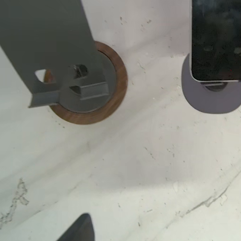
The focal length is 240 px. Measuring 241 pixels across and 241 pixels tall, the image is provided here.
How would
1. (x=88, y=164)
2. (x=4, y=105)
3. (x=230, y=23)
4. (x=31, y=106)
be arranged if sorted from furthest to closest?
(x=4, y=105) → (x=88, y=164) → (x=31, y=106) → (x=230, y=23)

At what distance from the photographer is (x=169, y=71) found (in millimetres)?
289

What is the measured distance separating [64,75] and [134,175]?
127 mm

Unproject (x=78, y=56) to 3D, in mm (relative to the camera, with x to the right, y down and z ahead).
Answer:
(-33, -50, 213)

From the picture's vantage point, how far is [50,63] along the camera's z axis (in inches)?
8.64

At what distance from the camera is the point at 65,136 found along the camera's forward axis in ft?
0.999

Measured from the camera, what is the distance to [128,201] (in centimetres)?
28.5

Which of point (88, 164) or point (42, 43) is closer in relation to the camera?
point (42, 43)

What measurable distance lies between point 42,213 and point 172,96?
182mm

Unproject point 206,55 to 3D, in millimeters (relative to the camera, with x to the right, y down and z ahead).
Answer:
(76, -54, 202)

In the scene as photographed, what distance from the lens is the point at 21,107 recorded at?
12.48 inches

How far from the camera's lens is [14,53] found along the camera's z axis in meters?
0.213

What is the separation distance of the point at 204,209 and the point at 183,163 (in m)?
0.052

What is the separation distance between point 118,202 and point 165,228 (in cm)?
5.8

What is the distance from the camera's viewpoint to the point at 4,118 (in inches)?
12.56

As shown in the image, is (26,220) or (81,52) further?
(26,220)

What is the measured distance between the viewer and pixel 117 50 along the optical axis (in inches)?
11.93

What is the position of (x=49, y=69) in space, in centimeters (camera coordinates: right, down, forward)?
(-5.7, -4.1, 22.6)

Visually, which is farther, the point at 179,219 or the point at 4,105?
the point at 4,105

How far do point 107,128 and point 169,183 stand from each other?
9.1cm

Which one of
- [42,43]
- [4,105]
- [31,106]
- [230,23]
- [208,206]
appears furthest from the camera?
[4,105]

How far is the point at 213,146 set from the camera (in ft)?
0.890

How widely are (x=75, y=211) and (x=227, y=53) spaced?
8.76 inches
